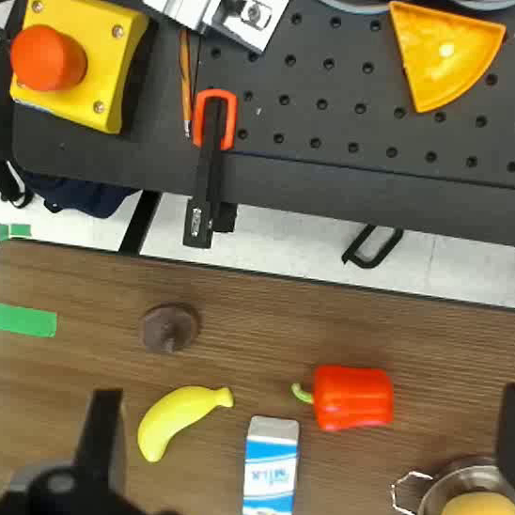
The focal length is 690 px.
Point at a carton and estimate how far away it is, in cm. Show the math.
Pixel: (269, 480)
Edges: (242, 484), (295, 487)
Apparent size = √((295 − 242)² + (487 − 484)²) = 53 px
Physical size ≈ 4.2 cm
Distance from the camera = focal length × physical size / apparent size = 690 × 4.2 / 53 = 54.7 cm
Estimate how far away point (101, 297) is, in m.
0.582
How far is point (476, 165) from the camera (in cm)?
46.5
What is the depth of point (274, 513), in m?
0.557
